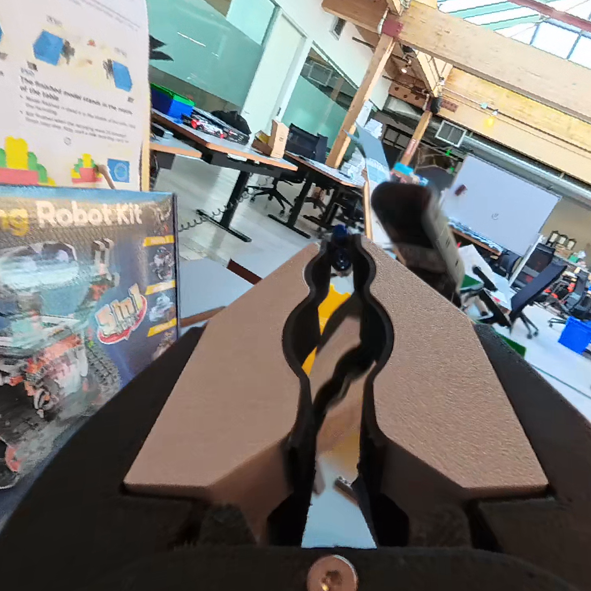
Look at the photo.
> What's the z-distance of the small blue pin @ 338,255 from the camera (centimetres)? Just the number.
14.4
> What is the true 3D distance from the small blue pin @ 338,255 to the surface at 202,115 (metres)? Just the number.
3.135
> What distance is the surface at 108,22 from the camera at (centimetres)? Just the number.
43.9
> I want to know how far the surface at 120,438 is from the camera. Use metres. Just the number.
0.076
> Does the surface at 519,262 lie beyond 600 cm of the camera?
no
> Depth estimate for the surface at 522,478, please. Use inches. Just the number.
2.4
